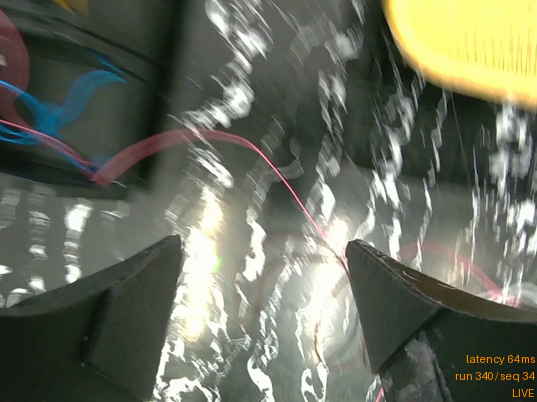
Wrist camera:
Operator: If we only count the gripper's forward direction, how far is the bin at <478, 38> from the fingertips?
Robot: 0.168m.
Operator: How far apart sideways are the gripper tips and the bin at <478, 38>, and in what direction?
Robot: Right by 0.156m.
